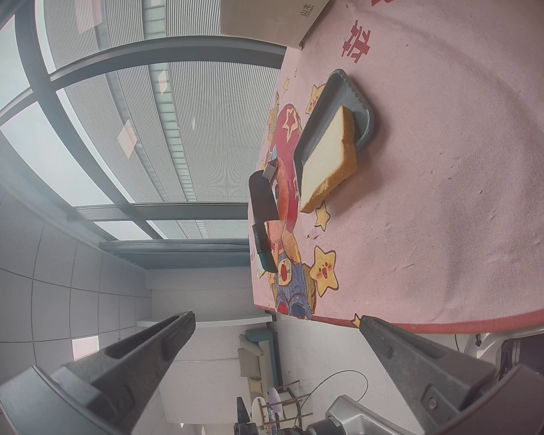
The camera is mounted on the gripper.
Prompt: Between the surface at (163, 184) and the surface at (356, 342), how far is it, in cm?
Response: 206.2 centimetres.

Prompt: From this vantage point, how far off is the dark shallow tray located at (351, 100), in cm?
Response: 14.8 centimetres.

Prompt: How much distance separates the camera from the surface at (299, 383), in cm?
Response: 198.9 centimetres.

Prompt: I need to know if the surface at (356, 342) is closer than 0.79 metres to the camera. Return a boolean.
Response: False

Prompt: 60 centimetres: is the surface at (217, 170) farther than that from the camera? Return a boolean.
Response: True

